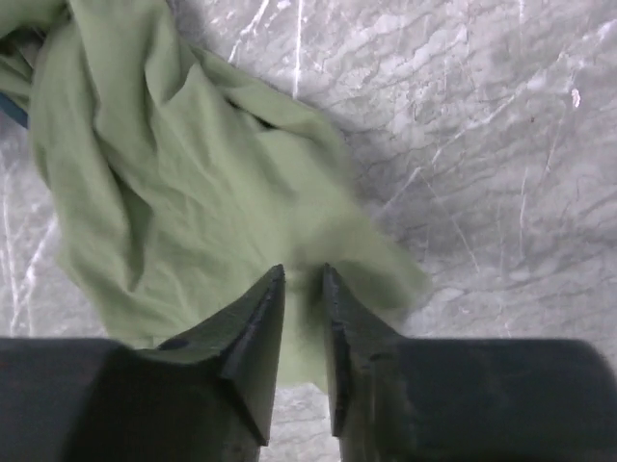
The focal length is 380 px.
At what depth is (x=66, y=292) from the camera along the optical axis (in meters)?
0.341

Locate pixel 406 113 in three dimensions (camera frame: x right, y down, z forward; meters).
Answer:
(0.052, -0.067, 0.218)

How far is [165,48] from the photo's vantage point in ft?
0.765

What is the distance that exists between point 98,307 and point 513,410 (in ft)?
1.042

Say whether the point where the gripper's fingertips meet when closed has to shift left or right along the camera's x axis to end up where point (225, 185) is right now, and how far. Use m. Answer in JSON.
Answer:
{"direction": "left", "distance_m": 0.053}

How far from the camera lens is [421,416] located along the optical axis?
0.120 ft

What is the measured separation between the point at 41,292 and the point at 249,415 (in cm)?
35.5

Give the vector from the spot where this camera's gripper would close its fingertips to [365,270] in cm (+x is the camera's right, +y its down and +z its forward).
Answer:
(3.2, 0.5, 5.9)

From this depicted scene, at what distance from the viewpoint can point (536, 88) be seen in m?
0.194

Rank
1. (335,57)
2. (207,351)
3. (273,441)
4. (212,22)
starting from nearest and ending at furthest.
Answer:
(207,351) < (335,57) < (212,22) < (273,441)

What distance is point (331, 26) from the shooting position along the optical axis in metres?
0.228

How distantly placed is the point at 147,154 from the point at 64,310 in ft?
0.632

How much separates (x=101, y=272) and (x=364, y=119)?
0.225 metres

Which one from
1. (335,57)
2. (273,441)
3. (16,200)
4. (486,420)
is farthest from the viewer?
(16,200)

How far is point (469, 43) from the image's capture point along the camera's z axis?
0.664 ft

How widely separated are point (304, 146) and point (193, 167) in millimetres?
83

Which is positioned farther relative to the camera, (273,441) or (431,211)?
(273,441)

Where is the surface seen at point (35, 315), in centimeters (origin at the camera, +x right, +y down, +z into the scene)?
(-27.1, 8.3, 36.1)

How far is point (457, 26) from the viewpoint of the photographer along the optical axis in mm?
204

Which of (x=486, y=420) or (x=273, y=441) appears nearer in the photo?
(x=486, y=420)

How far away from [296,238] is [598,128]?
0.164 metres

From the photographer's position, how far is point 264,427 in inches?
4.85

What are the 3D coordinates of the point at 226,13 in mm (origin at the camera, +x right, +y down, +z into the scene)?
(-60, -144, 251)

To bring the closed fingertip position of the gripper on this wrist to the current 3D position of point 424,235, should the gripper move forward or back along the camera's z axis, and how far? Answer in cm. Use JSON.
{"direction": "forward", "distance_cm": 7.4}

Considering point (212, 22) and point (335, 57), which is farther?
point (212, 22)

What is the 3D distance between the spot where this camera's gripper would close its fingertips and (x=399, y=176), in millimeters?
105

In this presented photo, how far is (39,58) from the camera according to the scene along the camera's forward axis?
0.265 metres
